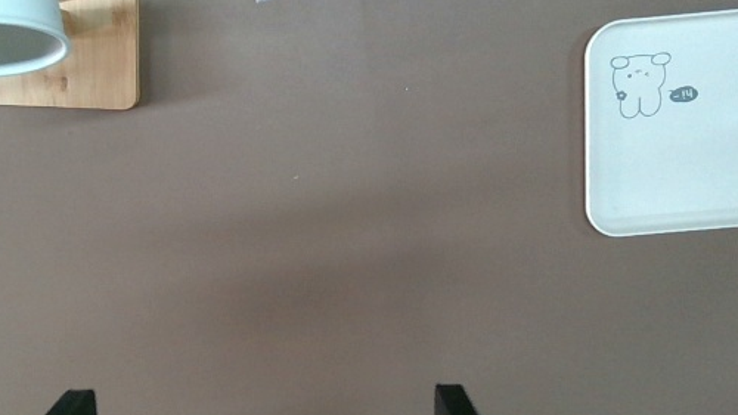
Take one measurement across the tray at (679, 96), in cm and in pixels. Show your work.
Real size ≈ 21.7 cm
Edge pixels: (678, 16), (681, 230)
Size in the image = √((681 − 678)² + (230 − 16)²) = 214 px
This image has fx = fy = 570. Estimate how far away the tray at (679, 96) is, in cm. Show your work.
Distance = focal length × real size ÷ size in the image = 570 × 21.7 ÷ 214 = 57.8 cm
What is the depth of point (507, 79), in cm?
57.2
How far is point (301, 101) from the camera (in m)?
0.581
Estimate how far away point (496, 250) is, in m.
0.603
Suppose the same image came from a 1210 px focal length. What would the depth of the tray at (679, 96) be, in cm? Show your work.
Distance = focal length × real size ÷ size in the image = 1210 × 21.7 ÷ 214 = 122.7 cm
